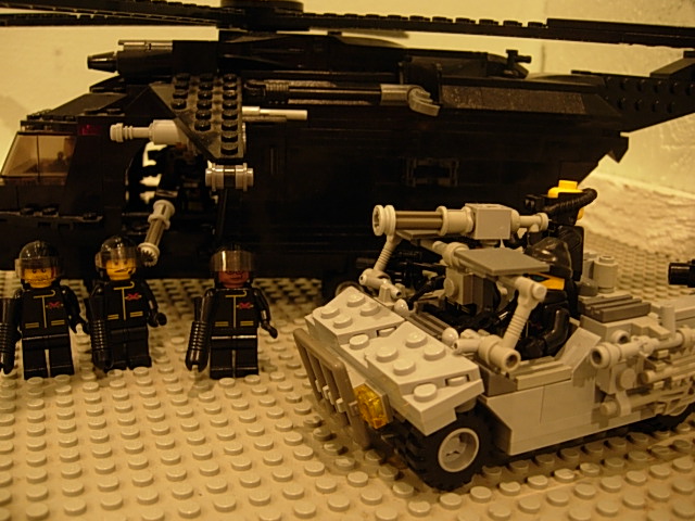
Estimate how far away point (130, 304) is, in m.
0.23
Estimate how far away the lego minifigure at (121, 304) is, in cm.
23.2
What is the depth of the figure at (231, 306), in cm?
23.3
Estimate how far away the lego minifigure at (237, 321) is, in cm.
23.3
